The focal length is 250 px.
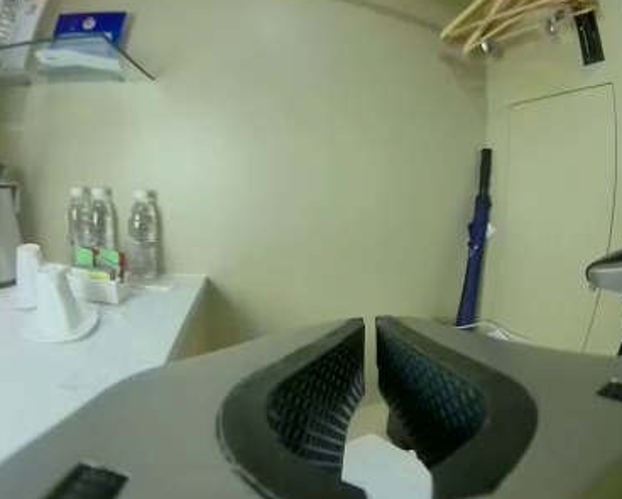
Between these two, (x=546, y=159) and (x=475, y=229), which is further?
(x=475, y=229)

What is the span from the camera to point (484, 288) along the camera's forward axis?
33.50 inches

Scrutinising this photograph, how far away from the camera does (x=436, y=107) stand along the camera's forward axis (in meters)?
0.671

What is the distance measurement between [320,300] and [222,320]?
0.282 meters

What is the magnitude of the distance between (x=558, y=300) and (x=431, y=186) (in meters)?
0.541

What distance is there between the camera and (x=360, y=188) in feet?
2.309

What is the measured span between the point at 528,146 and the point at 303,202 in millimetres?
736

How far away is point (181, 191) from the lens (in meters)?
0.631

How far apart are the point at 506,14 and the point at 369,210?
0.701 metres

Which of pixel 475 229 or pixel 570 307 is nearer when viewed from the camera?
pixel 570 307

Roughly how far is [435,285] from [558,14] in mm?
921

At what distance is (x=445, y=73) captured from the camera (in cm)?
64.1

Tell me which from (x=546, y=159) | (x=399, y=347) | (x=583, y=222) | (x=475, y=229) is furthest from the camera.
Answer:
(x=475, y=229)

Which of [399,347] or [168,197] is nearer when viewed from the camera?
[399,347]

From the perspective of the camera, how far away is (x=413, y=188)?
0.733m

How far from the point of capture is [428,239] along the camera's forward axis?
31.14 inches

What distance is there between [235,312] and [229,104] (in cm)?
55.4

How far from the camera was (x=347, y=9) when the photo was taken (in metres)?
0.544

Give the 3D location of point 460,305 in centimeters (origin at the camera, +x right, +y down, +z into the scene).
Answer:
(53.4, 22.9, 84.6)

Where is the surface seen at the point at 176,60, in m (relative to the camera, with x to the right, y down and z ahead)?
(-0.377, -0.456, 0.533)

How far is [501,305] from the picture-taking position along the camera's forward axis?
77.4cm

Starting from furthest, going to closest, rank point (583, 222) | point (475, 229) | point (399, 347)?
point (475, 229) > point (583, 222) > point (399, 347)

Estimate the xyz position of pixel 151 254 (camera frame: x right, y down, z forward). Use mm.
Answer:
(-408, 26, 642)
